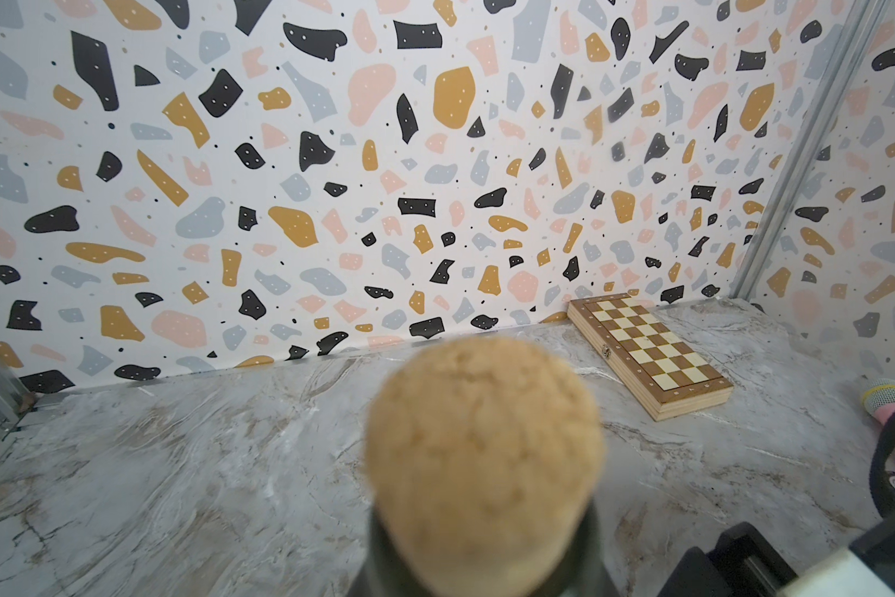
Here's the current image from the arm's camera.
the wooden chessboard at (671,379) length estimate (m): 0.243
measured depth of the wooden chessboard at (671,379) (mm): 500
